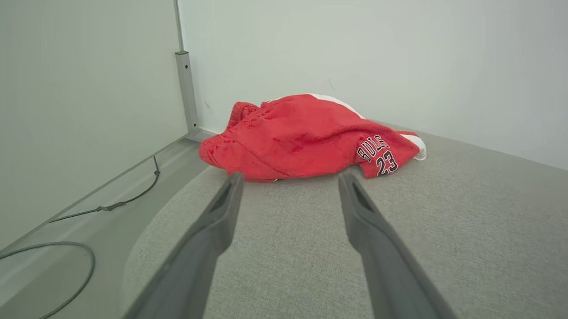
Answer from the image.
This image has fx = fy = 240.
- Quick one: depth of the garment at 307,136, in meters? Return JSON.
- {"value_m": 0.30}
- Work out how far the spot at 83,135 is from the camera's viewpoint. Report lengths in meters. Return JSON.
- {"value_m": 0.59}
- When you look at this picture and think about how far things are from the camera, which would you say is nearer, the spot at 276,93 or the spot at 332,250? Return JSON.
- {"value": "spot at 332,250"}
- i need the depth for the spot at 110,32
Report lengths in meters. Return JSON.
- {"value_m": 0.57}
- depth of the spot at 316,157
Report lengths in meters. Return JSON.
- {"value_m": 0.31}
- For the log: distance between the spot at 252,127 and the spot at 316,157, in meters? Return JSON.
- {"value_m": 0.10}
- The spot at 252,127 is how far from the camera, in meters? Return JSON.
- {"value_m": 0.33}
